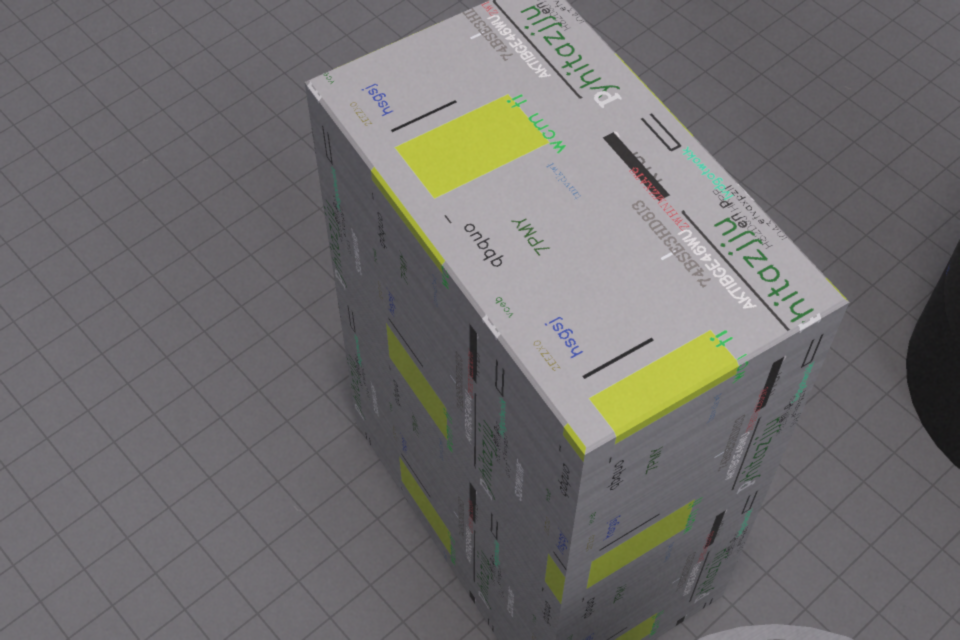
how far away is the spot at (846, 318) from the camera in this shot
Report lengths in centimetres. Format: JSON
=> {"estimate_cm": 42.3}
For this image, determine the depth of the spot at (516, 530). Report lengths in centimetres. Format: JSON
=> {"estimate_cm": 29.2}
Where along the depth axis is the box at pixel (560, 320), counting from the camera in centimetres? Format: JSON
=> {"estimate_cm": 24.3}
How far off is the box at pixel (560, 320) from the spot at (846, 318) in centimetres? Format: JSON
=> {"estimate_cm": 20.8}
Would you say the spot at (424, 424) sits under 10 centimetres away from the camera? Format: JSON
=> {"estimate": false}
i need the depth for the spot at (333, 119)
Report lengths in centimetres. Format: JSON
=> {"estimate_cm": 27.0}
